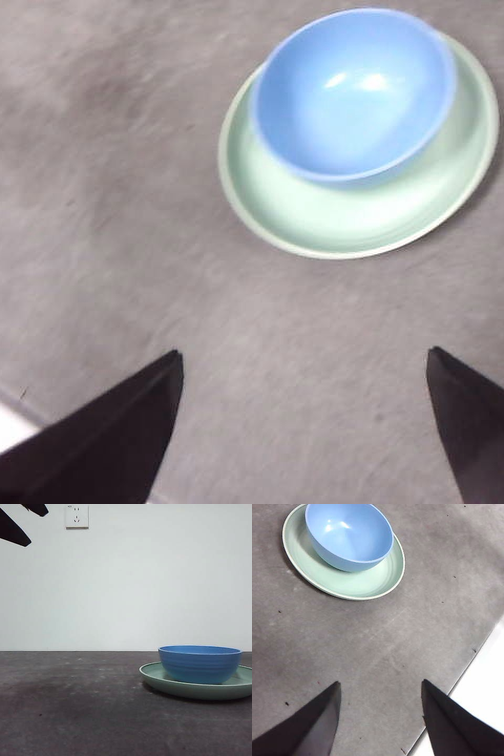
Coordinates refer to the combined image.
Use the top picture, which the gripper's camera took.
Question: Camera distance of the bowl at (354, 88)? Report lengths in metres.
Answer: 0.390

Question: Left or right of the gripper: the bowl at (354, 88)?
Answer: right

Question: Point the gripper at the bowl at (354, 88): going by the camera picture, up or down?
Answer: up

